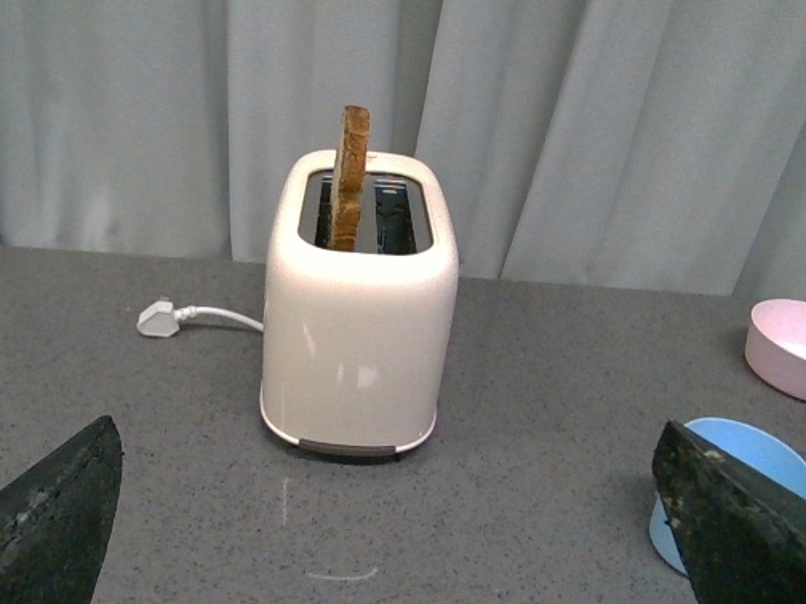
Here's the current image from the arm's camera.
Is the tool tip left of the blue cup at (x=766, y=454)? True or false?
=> true
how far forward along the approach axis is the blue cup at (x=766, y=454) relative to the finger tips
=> Estimated 22.6 cm.
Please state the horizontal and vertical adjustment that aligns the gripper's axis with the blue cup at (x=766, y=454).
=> It's 27.1 cm to the right and 20.5 cm down in the gripper's frame.
